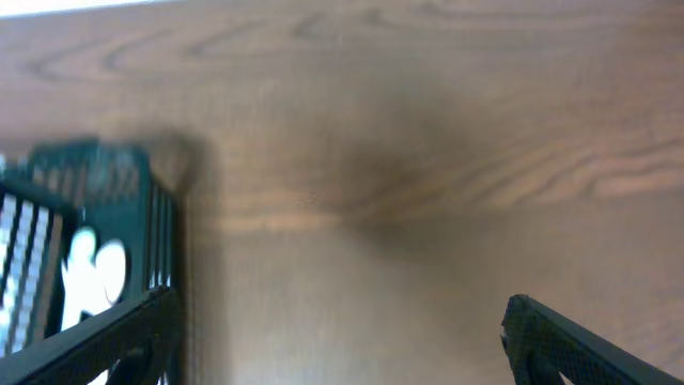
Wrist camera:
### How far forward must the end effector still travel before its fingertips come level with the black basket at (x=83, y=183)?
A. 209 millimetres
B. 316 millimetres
A.

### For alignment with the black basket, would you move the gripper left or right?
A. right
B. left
B.

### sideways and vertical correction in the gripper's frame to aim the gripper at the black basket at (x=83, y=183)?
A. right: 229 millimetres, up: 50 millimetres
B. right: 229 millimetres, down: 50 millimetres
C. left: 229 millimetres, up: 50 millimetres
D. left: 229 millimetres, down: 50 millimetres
D.

